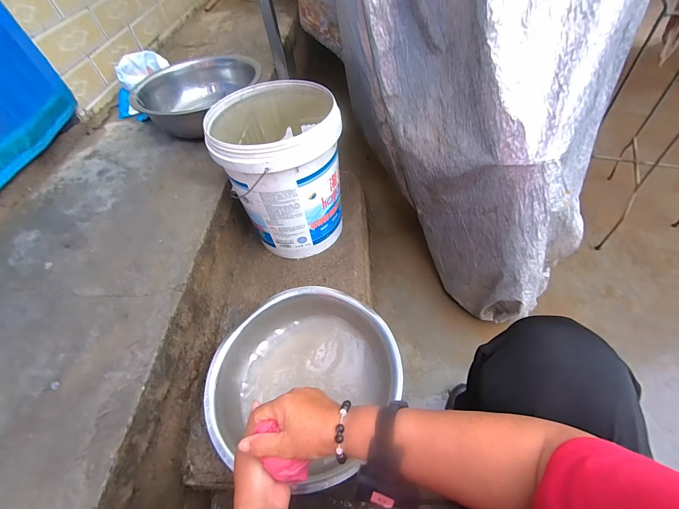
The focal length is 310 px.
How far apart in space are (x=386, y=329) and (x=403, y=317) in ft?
1.057

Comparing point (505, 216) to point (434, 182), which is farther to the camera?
point (434, 182)

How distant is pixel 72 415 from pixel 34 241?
1.551 ft

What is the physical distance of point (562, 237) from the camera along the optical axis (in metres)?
0.674

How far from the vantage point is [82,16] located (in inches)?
42.96

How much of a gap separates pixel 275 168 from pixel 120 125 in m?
0.800

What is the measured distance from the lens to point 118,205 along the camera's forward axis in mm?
781

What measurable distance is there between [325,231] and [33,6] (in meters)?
1.107

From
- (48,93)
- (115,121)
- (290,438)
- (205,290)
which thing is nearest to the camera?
(290,438)

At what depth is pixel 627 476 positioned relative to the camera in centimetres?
20.1

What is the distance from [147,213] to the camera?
74.4cm

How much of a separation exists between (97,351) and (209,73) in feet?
2.911

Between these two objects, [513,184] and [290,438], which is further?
[513,184]

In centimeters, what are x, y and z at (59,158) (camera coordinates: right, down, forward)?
(-86.4, -29.6, 95.7)

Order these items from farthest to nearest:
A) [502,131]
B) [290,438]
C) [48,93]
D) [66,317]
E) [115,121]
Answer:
1. [115,121]
2. [48,93]
3. [66,317]
4. [502,131]
5. [290,438]

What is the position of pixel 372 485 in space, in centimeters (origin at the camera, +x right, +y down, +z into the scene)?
(3.6, 25.6, 34.3)

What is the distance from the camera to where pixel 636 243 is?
96.7 centimetres

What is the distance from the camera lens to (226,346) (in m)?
0.634

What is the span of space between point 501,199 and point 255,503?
0.600 meters

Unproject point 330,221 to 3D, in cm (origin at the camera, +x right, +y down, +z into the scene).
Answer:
(-2.4, -9.0, 84.4)

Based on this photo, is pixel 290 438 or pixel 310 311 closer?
pixel 290 438

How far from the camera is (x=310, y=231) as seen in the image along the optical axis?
820mm

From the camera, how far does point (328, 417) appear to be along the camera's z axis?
0.357 m
